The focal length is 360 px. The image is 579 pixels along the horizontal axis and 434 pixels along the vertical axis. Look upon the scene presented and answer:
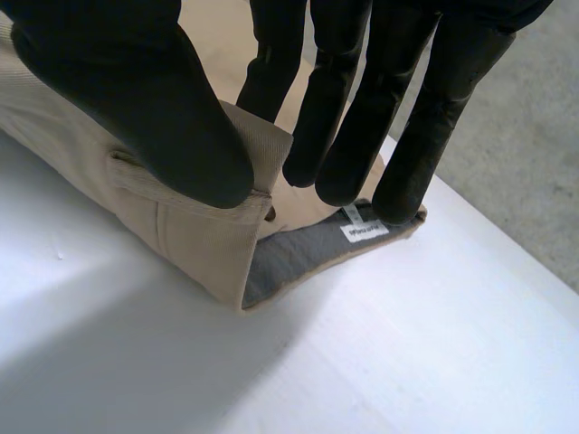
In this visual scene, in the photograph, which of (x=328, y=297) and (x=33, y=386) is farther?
(x=328, y=297)

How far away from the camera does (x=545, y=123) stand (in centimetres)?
55.8

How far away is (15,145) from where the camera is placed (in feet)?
0.608

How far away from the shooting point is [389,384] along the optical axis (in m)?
0.209

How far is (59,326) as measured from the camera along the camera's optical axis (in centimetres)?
13.7

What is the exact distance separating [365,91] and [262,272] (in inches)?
4.94

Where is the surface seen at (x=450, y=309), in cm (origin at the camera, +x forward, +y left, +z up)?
(31.3, -14.5, -8.4)

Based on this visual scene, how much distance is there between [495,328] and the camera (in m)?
0.335

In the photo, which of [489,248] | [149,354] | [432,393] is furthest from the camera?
[489,248]

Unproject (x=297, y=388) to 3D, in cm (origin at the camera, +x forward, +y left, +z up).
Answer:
(17.4, -0.5, -8.6)

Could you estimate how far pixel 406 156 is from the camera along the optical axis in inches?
4.54

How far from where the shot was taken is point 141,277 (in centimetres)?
17.0

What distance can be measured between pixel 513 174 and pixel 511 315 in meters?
0.315

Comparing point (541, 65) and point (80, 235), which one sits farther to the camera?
point (541, 65)

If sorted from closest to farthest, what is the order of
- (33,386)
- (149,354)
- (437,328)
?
1. (33,386)
2. (149,354)
3. (437,328)

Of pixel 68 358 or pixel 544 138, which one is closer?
pixel 68 358

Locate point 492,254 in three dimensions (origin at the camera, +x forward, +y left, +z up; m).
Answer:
(0.490, -0.286, -0.056)

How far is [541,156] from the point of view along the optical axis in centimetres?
57.2

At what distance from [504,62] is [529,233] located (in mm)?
288

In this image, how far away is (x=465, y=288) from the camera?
0.359 metres

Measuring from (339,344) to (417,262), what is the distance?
0.542ft

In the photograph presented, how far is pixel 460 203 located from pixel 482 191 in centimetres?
6.8

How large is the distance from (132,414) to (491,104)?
25.85 inches
